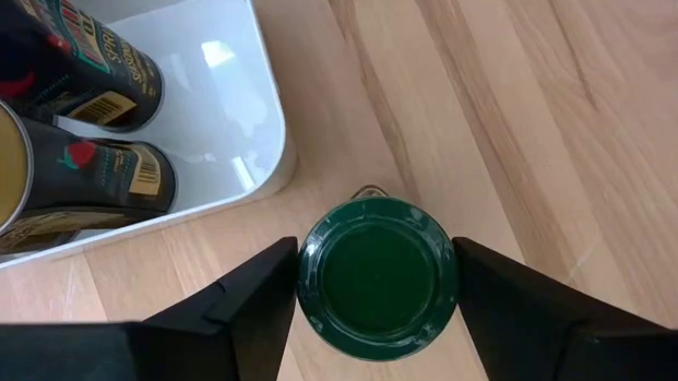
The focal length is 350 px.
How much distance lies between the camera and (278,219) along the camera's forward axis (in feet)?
0.664

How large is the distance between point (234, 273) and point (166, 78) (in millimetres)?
172

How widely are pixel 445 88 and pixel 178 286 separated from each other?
0.191 meters

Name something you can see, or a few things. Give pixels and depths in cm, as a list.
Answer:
- white tray [270, 138]: 20.3 cm
- green-lidded spice jar [376, 277]: 9.1 cm

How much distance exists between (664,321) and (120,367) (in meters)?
0.261

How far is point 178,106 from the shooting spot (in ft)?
0.676

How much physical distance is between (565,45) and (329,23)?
13.7 cm

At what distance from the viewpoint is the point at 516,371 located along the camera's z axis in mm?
74

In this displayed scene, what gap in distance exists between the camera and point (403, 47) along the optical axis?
20.6cm

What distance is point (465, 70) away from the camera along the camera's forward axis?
0.203 m

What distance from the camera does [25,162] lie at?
0.105 m

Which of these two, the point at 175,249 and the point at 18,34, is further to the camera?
the point at 175,249

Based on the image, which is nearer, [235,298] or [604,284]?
[235,298]

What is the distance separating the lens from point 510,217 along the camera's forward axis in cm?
19.7

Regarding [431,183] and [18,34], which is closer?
[18,34]

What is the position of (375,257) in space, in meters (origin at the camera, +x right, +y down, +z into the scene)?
(0.009, 0.017, 0.091)

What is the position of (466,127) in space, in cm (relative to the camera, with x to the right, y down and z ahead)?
(7.3, -3.6, 20.1)

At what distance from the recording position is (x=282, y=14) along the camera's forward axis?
8.28 inches
